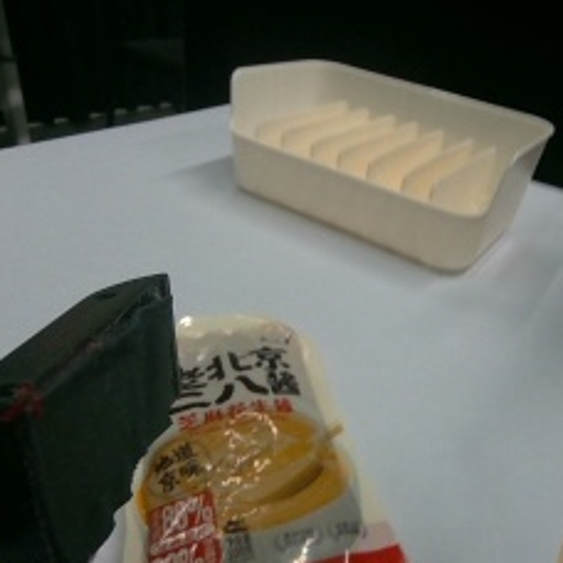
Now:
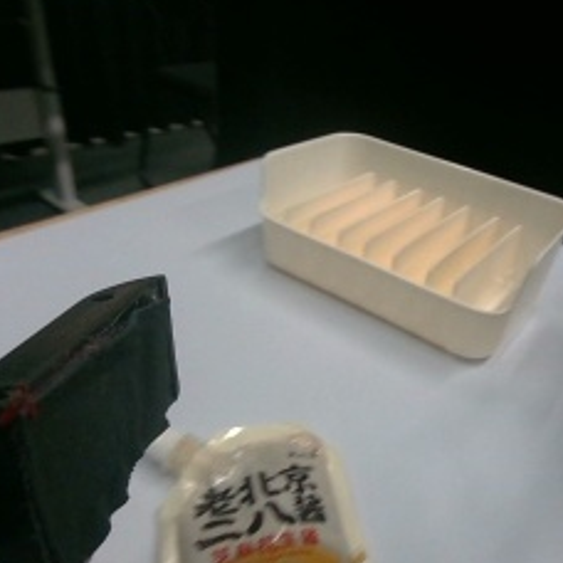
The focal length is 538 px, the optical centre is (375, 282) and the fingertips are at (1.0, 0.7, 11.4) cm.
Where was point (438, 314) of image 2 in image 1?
[414, 223]
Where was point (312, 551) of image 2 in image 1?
[286, 418]
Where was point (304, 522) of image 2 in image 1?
[277, 393]
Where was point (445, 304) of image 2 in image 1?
[421, 210]
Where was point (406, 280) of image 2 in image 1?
[381, 187]
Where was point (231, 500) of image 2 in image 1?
[199, 377]
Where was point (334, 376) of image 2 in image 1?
[308, 281]
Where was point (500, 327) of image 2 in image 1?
[476, 236]
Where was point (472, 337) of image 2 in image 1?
[449, 246]
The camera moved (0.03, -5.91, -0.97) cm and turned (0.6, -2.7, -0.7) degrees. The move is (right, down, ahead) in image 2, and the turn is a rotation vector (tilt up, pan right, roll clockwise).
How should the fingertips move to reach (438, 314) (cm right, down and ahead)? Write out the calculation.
Match in image 1: (414, 223)
Lens distortion: small
Without the rotation = (414, 223) rotated by (-0.6, 2.7, 0.7) degrees = (440, 229)
Parallax in y = 229 - 314 = -85 px
Pixels from centre = 229 - 282 = -53 px
Depth = (focal length * move down - pixels from centre * move ahead) / parallax = (538 * (-5.91) - (-53) * (-0.97)) / (-85) = (-3179.58 - 51.41) / (-85) = -3230.99 / (-85) = 38.0 cm
Right of the camera = (x - centre x) * depth / focal length = (438 - 375) * 38.0 / 538 = 4.4 cm
Down from the camera = (y - centre y) * depth / focal length = (314 - 282) * 38.0 / 538 = 2.3 cm
Offset = (right, down, depth) - fingertips = (4.4, 2.3, 38.0) - (1.0, 0.7, 11.4) = (3.4, 1.6, 26.6) cm
Between the fingers? no
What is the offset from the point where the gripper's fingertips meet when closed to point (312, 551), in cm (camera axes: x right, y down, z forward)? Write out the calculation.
Match in image 1: (286, 418)
Lens distortion: small
Without the rotation = (286, 418) rotated by (-0.6, 2.7, 0.7) degrees = (310, 422)
Parallax in y = 422 - 551 = -129 px
Pixels from centre = 422 - 282 = 140 px
Depth = (focal length * move down - pixels from centre * move ahead) / parallax = (538 * (-5.91) - 140 * (-0.97)) / (-129) = (-3179.58 - (-135.8)) / (-129) = -3043.78 / (-129) = 23.6 cm
Right of the camera = (x - centre x) * depth / focal length = (312 - 375) * 23.6 / 538 = -2.8 cm
Down from the camera = (y - centre y) * depth / focal length = (551 - 282) * 23.6 / 538 = 11.8 cm
Offset = (right, down, depth) - fingertips = (-2.8, 11.8, 23.6) - (1.0, 0.7, 11.4) = (-3.8, 11.1, 12.2) cm
Between the fingers? no
